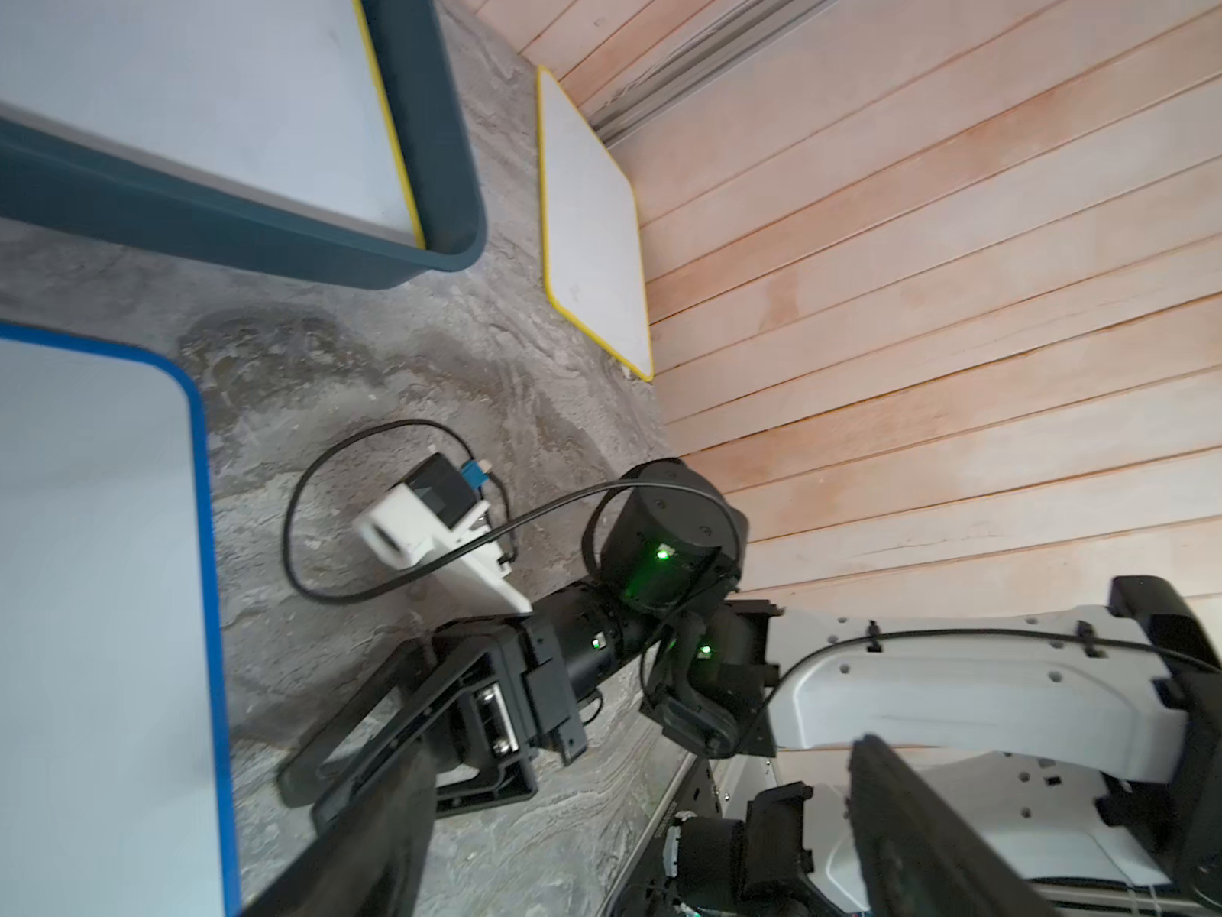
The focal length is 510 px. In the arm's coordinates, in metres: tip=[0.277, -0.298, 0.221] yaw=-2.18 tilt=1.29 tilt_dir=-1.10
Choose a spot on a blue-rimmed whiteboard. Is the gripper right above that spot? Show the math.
Blue-rimmed whiteboard: pixel (78, 788)
Going straight down, the gripper lands at: (158, 783)
Error right in the image ≈ -0.022 m
Error up in the image ≈ -0.002 m
Image right, in the arm's axes = (cos(yaw), sin(yaw)) = (cos(-2.18), sin(-2.18)) = (-0.572, -0.820)
Image up, in the arm's axes = (-sin(yaw), cos(yaw)) = (0.820, -0.572)
Move = error right × image right + error up × image up = -0.022 × (-0.572, -0.820) + (-0.002) × (0.820, -0.572) = (0.011, 0.019) m
Target = tip + move = (0.277, -0.298) + (0.011, 0.019) = (0.288, -0.279) m
Length of the move = √(0.011² + 0.019²) = 0.022 m
Lined up (within 0.02 m)? 0.022 ≥ 0.02, so no
